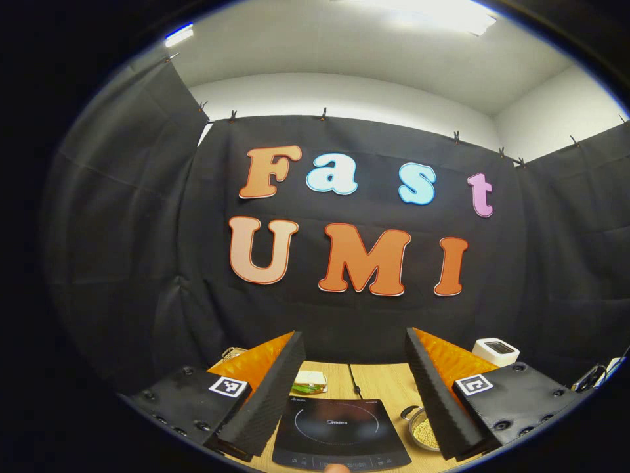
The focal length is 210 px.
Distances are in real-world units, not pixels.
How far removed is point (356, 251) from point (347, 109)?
1647mm

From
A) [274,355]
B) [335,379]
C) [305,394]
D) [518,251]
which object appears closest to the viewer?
[274,355]

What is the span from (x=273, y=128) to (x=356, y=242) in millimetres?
813

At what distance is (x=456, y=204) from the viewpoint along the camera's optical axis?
2.693 ft

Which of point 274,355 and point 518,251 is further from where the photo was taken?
point 518,251

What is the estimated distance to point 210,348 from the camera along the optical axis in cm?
78.7

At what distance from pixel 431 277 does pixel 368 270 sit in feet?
0.91

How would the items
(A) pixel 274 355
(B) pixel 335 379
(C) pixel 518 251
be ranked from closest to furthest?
1. (A) pixel 274 355
2. (B) pixel 335 379
3. (C) pixel 518 251

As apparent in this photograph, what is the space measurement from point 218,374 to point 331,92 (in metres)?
2.38

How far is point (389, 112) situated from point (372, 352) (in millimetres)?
2174

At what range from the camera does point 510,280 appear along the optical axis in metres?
0.73

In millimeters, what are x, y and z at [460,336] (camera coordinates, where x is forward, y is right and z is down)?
(718, 671, 550)

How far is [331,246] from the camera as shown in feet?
2.72

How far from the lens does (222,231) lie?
0.91 metres

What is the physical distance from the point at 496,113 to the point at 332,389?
11.182 feet

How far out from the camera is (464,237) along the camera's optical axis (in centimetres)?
79.1

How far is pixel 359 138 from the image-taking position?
934 mm

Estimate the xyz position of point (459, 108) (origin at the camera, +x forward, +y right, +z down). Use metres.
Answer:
(1.556, 1.588, -1.733)

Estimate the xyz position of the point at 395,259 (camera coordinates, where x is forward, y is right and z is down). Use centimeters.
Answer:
(79.1, 31.9, 10.7)

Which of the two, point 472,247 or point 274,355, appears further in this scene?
point 472,247

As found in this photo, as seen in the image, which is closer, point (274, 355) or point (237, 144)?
point (274, 355)

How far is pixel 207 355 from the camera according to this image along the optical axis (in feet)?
2.52

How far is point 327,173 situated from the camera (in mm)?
899
